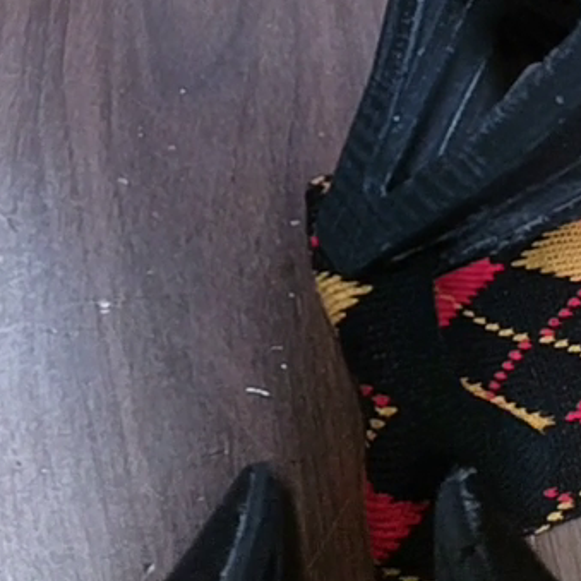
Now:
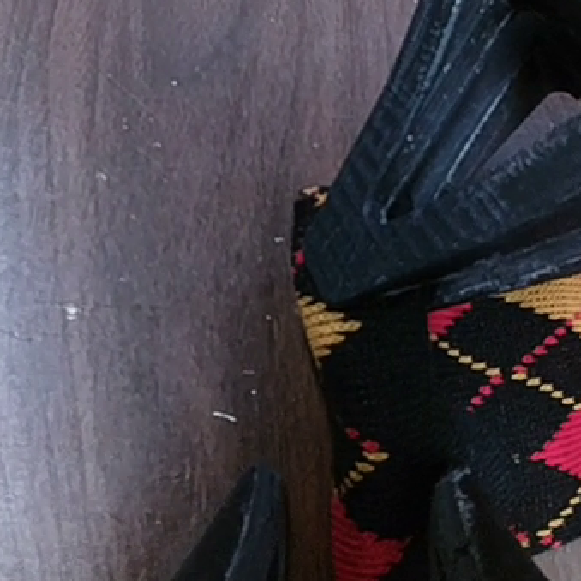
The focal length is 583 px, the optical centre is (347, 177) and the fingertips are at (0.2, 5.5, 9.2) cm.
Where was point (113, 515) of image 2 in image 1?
[158, 494]
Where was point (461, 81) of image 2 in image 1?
[437, 62]
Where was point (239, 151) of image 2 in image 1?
[249, 146]
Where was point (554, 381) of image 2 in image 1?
out of view
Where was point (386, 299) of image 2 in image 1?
[393, 264]
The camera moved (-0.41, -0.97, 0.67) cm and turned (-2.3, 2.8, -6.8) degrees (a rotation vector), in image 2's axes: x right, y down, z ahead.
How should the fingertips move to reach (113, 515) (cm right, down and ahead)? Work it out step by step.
In image 1: (158, 494)
Lens distortion: too large to triangulate
Estimated depth ≈ 8.3 cm
Right of the camera ≈ -4.0 cm
Down from the camera ≈ 5.8 cm
Offset = (right, down, depth) - fingertips = (-4.0, 5.8, 8.3) - (0.2, 5.5, 9.2) = (-4.2, 0.3, -0.9) cm
Between the fingers? maybe
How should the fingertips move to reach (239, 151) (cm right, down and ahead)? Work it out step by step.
In image 1: (249, 146)
Lens distortion: small
Without the rotation = (249, 146) rotated by (2.3, -2.8, 6.8) degrees = (225, 109)
Shift in y = 109 - 151 = -42 px
Pixels from centre = 109 - 177 = -68 px
Depth = (focal length × move down - pixels from centre × move ahead) / shift = (583 × (-0.97) - (-68) × 0.67) / (-42) = (-565.51 - (-45.56)) / (-42) = -519.95 / (-42) = 12.4 cm
Right of the camera = (x - centre x) × depth / focal length = (239 - 347) × 12.4 / 583 = -2.3 cm
Down from the camera = (y - centre y) × depth / focal length = (151 - 177) × 12.4 / 583 = -0.6 cm
Offset = (right, down, depth) - fingertips = (-2.3, -0.6, 12.4) - (0.2, 5.5, 9.2) = (-2.5, -6.1, 3.2) cm
Between the fingers? no
